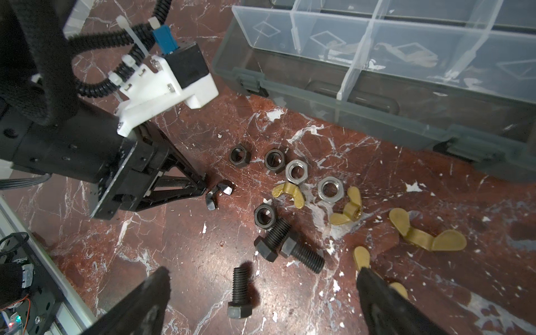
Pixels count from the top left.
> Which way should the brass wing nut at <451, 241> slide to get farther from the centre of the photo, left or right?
Right
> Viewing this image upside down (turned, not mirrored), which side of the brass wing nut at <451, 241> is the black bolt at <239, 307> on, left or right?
Right
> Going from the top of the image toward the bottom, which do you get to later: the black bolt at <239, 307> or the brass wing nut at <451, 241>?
The black bolt
